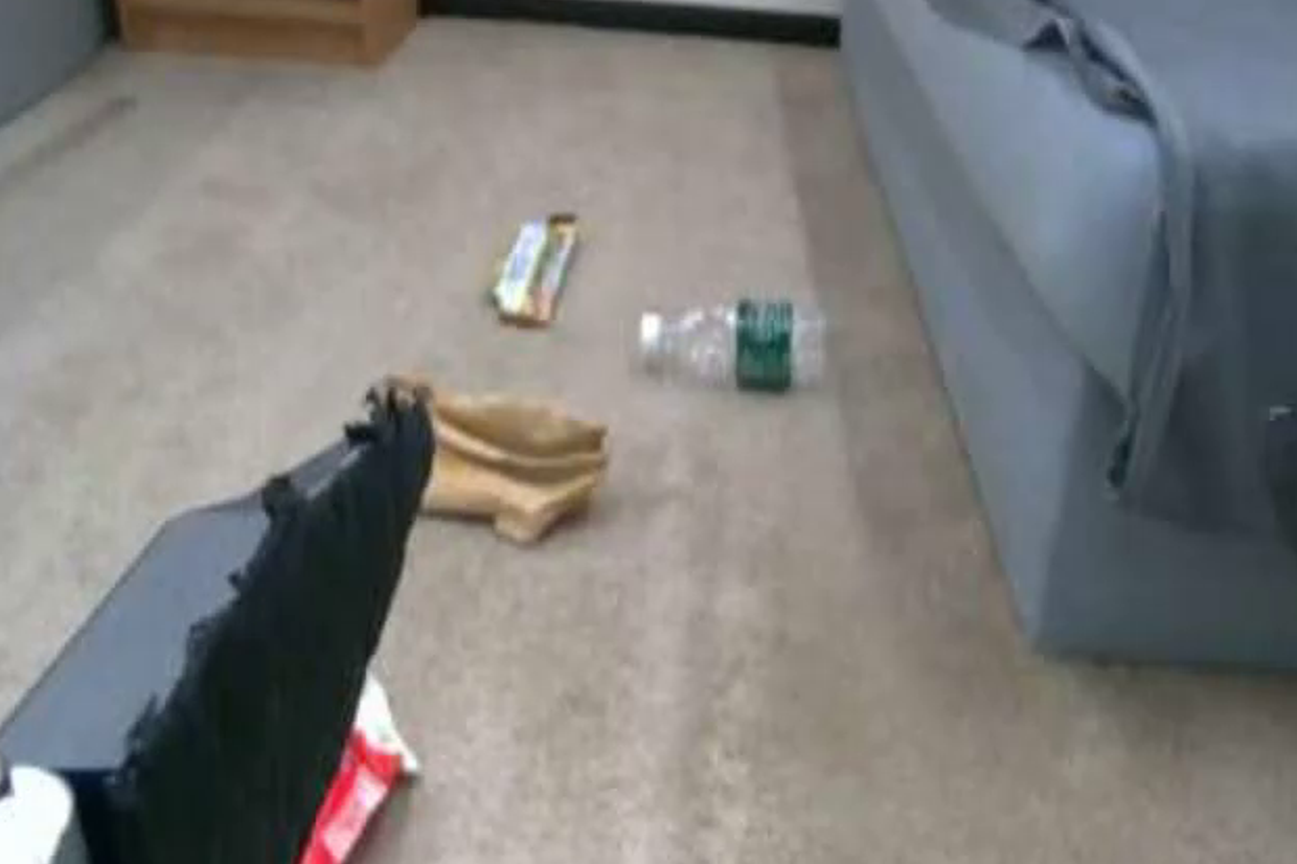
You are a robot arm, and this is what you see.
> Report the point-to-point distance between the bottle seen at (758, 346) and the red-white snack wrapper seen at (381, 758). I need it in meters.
0.487 meters
